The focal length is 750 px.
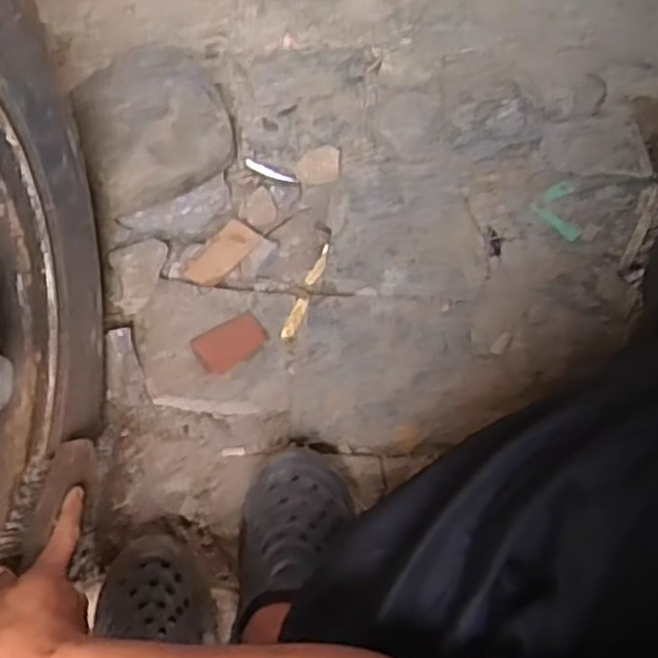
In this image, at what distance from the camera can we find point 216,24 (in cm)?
108.8

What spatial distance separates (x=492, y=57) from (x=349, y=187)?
277 millimetres

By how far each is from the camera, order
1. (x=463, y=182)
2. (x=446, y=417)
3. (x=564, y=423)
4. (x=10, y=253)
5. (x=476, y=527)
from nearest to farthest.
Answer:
(x=564, y=423), (x=476, y=527), (x=10, y=253), (x=446, y=417), (x=463, y=182)

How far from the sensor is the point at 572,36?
1001mm

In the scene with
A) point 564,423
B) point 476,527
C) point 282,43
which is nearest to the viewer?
point 564,423

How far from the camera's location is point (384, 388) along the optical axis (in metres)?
0.83

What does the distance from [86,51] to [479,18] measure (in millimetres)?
564

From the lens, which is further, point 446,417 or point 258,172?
point 258,172

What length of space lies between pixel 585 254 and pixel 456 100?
0.884 ft

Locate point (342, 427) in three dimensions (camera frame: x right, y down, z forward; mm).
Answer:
(14, 105, 806)

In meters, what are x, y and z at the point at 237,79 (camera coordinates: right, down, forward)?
(-0.124, -0.339, 1.024)

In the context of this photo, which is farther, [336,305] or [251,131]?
[251,131]

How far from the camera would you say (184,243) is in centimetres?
94.9

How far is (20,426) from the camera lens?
68.7 cm

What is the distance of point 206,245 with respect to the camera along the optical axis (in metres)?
0.94

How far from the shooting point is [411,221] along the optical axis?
0.90m

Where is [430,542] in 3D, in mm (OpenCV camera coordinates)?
(65, 135, 478)

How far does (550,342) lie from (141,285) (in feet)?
1.56

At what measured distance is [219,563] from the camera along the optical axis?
0.77 meters

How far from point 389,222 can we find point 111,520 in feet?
1.50

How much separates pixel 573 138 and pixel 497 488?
61.1cm

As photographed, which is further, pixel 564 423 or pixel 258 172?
pixel 258 172

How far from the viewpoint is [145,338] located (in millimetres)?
883
